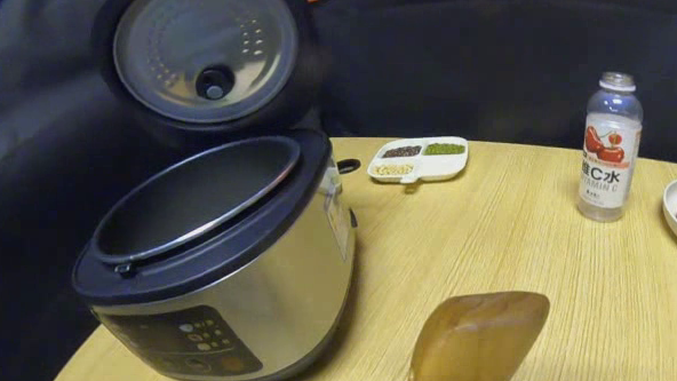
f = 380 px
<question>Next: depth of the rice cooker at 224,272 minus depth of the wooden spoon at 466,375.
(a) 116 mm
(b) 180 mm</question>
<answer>a</answer>
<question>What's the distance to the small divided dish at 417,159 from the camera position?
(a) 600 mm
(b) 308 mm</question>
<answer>a</answer>
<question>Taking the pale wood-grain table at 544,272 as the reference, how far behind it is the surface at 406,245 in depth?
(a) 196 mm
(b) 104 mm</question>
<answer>b</answer>
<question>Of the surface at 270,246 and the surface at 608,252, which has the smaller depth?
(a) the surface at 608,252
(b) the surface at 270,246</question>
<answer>b</answer>
